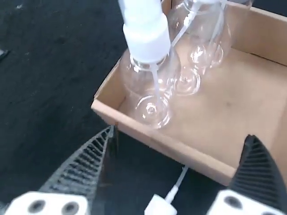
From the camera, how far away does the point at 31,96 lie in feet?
0.788

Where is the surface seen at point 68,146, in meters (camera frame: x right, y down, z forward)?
(-0.076, 0.044, 0.214)

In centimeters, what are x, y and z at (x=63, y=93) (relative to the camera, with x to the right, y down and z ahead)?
(-9.2, -1.3, 23.9)

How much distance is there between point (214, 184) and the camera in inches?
7.32

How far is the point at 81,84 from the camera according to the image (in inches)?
9.54

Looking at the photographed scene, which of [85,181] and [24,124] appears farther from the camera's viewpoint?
[24,124]

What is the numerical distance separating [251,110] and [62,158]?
202mm

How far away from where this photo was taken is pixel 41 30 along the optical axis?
281 millimetres

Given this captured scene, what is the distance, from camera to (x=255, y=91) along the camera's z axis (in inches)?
8.67

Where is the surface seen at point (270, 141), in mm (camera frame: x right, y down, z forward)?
(125, 35, 197)

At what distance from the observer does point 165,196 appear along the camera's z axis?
186mm

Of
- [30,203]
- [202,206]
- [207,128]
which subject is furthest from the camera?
[207,128]

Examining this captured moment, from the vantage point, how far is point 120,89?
0.697 feet

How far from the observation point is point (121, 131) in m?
0.212

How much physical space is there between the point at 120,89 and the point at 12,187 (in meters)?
0.147

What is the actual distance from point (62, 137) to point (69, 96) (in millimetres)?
49

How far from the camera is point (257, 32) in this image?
0.670ft

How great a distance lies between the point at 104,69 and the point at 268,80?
0.186 m

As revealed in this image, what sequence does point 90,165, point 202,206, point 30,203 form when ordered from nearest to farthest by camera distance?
point 30,203
point 90,165
point 202,206

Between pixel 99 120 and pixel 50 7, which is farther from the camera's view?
pixel 50 7

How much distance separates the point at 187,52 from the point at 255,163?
172mm

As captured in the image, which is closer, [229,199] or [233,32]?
[229,199]

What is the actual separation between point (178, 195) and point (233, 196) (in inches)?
4.76
